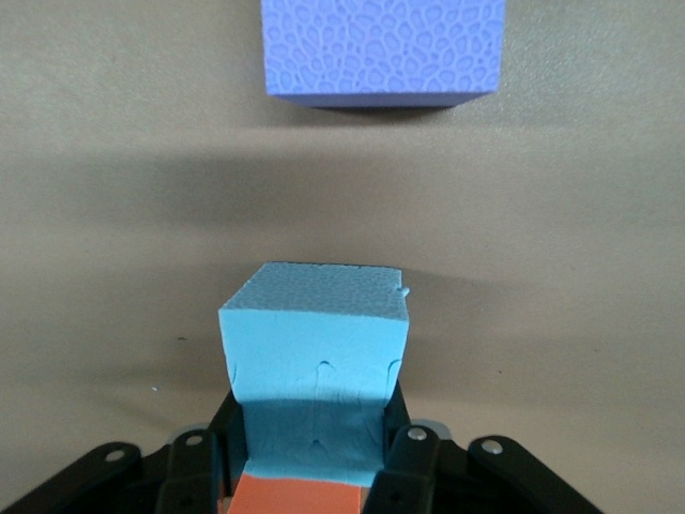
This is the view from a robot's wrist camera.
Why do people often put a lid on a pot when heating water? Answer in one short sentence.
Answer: A lid keeps heat in so the water boils sooner.
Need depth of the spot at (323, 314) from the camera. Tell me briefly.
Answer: 12.5 cm or so.
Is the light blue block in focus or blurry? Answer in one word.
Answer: Focused
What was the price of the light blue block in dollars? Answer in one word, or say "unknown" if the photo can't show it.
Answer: Unknown
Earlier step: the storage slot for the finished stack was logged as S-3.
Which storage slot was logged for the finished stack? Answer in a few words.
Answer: Slot S-3
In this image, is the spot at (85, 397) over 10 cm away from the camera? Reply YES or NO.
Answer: YES
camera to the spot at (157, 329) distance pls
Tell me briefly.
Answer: Depth: 19.4 cm.
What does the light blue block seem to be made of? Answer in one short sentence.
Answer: It seems to be made of foam.
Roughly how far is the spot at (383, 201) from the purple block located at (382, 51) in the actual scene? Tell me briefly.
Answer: Approximately 7.7 cm.
